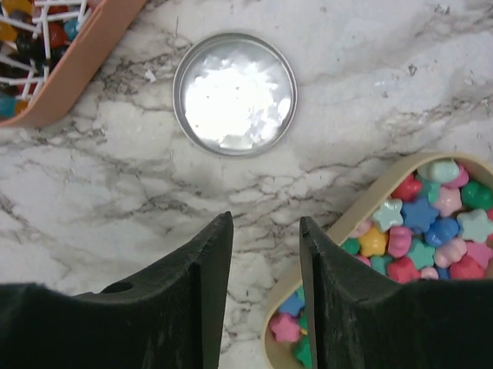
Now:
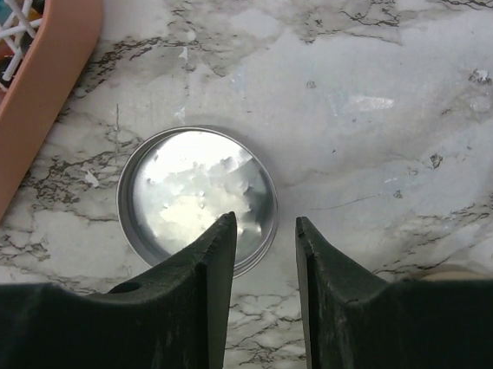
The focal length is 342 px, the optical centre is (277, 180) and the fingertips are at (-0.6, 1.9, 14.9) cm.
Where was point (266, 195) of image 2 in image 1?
[286, 92]
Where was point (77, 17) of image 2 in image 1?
out of view
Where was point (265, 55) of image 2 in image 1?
out of view
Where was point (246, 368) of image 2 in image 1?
[261, 244]
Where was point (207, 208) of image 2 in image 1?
[240, 101]
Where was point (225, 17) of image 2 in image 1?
out of view
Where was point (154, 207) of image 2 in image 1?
[198, 100]
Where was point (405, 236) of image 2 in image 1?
[390, 129]
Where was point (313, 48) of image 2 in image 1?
out of view
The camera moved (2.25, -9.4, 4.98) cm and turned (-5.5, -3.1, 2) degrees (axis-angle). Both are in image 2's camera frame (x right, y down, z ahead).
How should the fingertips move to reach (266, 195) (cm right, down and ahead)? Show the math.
Same point in image 1: (286, 92)
Lens distortion: small
With the camera's turn undone = (286, 92) rotated by (5.5, 3.1, -2) degrees = (301, 55)
Parallax in y = 55 - 195 = -140 px
Pixels from centre = 55 - 180 = -125 px
Depth = (focal length * move down - pixels from centre * move ahead) / parallax = (342 * (-9.4) - (-125) * 4.98) / (-140) = (-3214.8 - (-622.5)) / (-140) = -2592.3 / (-140) = 18.5 cm
Right of the camera = (x - centre x) * depth / focal length = (266 - 277) * 18.5 / 342 = -0.6 cm
Down from the camera = (y - centre y) * depth / focal length = (195 - 180) * 18.5 / 342 = 0.8 cm
From the fingertips = (right, down, depth) - fingertips = (-0.6, 0.8, 18.5) - (-0.6, 1.9, 14.9) = (0.0, -1.1, 3.6) cm
Between the fingers? no
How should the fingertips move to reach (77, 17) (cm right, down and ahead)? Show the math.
Same point in image 1: out of view, so can't triangulate
Depth ~ 14.4 cm
Right of the camera ~ -8.6 cm
Down from the camera ~ -7.0 cm
From the fingertips = (right, down, depth) - fingertips = (-8.6, -7.0, 14.4) - (-0.6, 1.9, 14.9) = (-8.0, -8.9, -0.5) cm
Between the fingers? no
